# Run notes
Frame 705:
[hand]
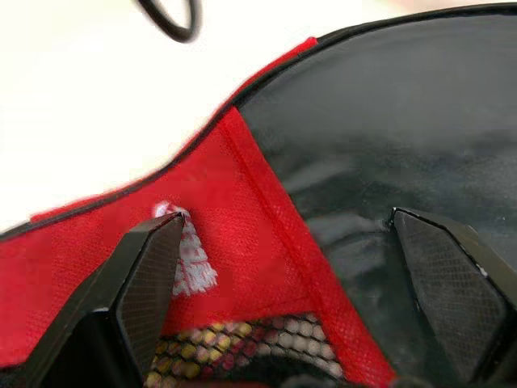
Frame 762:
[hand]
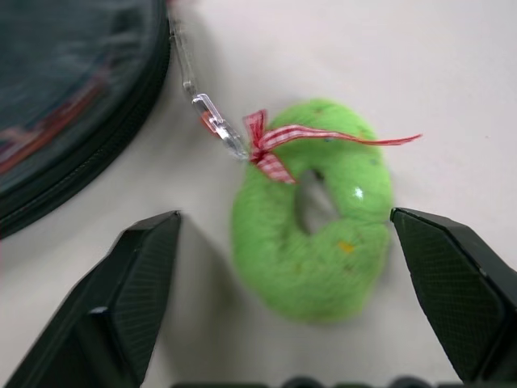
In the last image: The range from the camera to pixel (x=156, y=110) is 4.6 inches.
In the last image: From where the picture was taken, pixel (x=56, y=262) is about 3.7 inches away.
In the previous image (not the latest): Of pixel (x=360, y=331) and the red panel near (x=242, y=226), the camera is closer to pixel (x=360, y=331).
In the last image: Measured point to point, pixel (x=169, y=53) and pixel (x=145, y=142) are 1.5 inches apart.
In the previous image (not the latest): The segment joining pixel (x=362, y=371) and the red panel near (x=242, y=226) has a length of 2.1 inches.
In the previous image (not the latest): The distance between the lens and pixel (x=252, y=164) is 4.5 inches.
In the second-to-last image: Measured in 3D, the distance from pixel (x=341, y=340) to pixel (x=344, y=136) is 2.7 inches.
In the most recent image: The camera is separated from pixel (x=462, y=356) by 2.7 inches.
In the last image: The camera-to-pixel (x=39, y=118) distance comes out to 3.7 inches.
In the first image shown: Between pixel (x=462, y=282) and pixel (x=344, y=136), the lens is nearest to pixel (x=462, y=282).
